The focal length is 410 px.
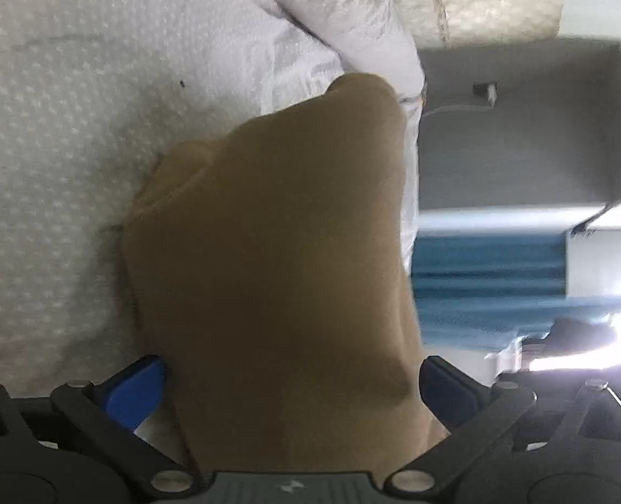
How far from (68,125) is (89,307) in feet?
0.242

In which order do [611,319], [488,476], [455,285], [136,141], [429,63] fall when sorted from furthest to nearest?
[455,285] > [611,319] > [429,63] > [136,141] > [488,476]

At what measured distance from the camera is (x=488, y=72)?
122.6cm

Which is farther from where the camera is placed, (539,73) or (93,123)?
(539,73)

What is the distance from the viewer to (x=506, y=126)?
1.396 m

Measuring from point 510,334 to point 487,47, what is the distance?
108.9cm

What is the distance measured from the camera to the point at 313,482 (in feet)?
0.200

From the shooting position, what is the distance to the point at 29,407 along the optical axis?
7.7 cm

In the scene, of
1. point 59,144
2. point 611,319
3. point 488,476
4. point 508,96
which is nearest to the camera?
point 488,476

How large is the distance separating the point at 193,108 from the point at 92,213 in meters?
0.092

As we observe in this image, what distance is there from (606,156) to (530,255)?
949 mm

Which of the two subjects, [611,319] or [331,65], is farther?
[611,319]

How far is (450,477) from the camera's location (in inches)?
2.43

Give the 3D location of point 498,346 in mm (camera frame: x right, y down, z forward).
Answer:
(844, 415, 1671)

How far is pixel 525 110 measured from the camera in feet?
4.471

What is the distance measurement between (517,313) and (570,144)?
1085 millimetres

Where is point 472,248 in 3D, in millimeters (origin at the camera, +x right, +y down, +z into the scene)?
(923, -24, 2216)

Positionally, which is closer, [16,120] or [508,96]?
[16,120]

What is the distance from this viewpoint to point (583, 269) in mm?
1928

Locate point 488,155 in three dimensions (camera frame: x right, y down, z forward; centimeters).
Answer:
(67.7, -37.1, 142.5)

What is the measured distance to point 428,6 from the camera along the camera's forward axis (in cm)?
86.1

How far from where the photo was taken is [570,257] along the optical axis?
196.4 centimetres

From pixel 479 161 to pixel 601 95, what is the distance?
0.579 m
